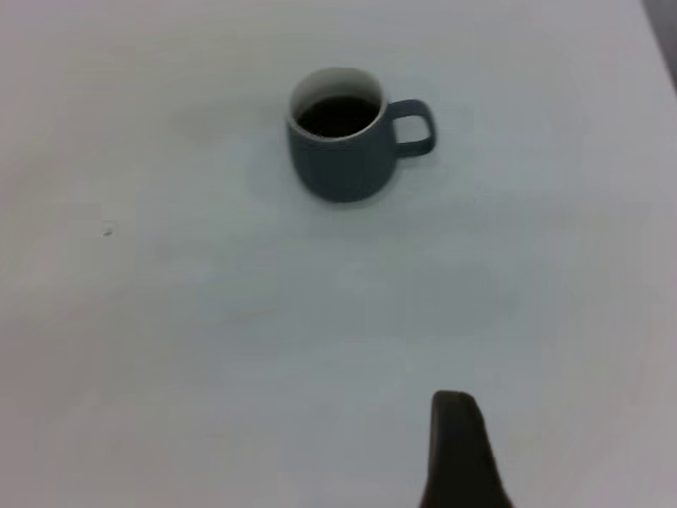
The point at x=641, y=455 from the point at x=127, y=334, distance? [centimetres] 39.1 centimeters
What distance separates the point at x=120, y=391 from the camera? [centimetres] 49.8 centimeters
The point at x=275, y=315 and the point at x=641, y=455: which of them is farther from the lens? the point at x=275, y=315
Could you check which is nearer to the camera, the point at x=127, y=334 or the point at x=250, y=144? the point at x=127, y=334
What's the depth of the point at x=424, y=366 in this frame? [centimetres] 48.7 centimeters
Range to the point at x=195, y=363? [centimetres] 50.4 centimeters
